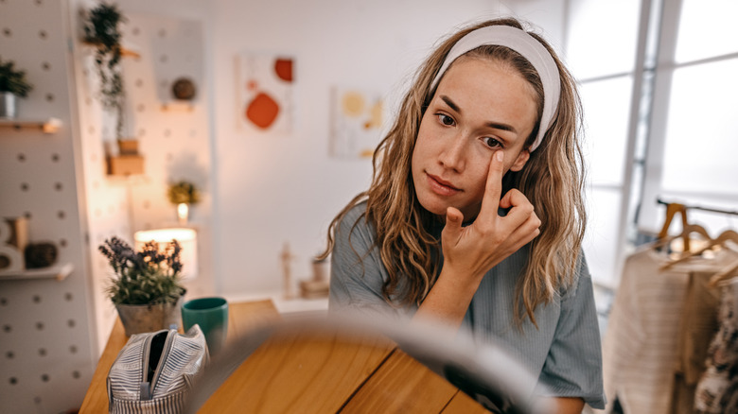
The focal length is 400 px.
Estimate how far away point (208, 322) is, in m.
0.736
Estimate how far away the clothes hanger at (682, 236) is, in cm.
125.8
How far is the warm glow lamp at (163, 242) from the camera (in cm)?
161.4
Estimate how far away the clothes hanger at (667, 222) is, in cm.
130.6
